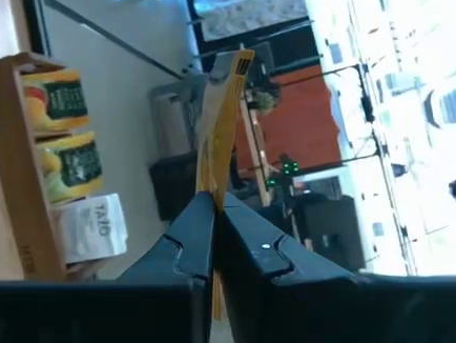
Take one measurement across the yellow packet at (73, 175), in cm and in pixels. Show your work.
Actual size ≈ 7.1 cm
Opposite edges: (65, 137), (78, 197)
Size in the image = √((78 − 65)² + (197 − 137)²) = 61 px
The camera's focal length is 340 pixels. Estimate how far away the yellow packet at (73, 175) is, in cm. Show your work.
Depth = focal length × actual size / size in the image = 340 × 7.1 / 61 = 39.6 cm
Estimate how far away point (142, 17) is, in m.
3.43
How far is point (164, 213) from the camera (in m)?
2.75
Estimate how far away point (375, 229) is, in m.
3.49
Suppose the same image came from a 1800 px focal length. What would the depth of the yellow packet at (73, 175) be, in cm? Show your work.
Depth = focal length × actual size / size in the image = 1800 × 7.1 / 61 = 209.5 cm
